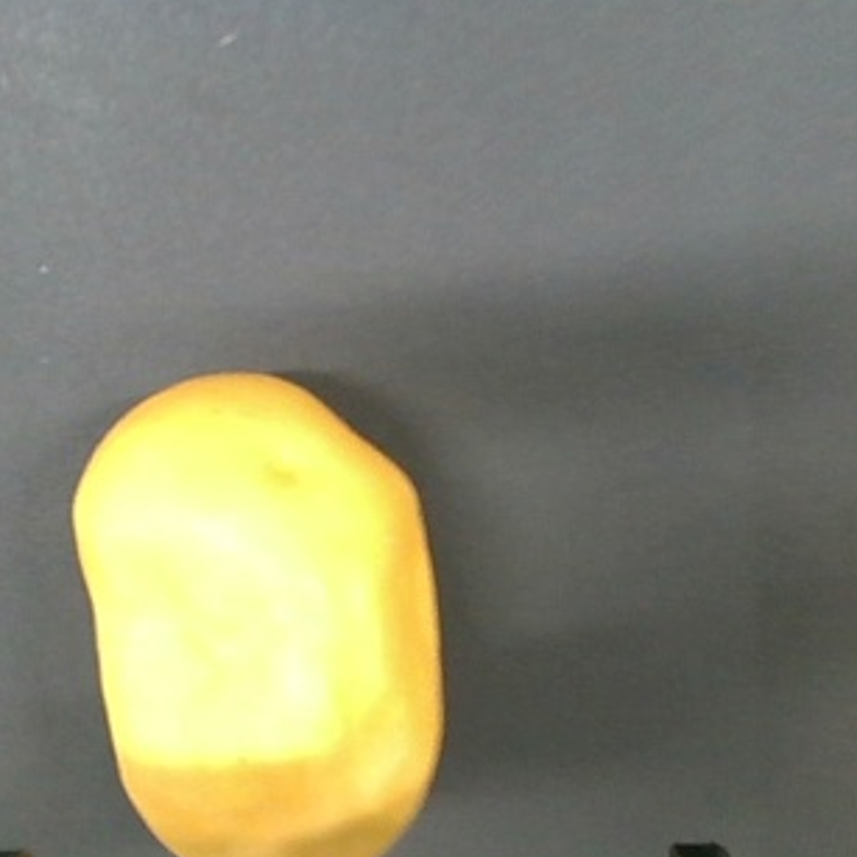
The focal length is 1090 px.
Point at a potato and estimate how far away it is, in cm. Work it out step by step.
Location: (261, 640)
Edge pixels: (99, 666), (437, 607)
Size in the image = sqrt((437 - 99)**2 + (666 - 607)**2) = 343 px
True size ~ 5.9 cm
Distance from the camera = focal length * true size / size in the image = 1090 * 5.9 / 343 = 18.7 cm
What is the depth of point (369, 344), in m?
0.212
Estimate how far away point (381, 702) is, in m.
0.181
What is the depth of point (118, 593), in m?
0.175
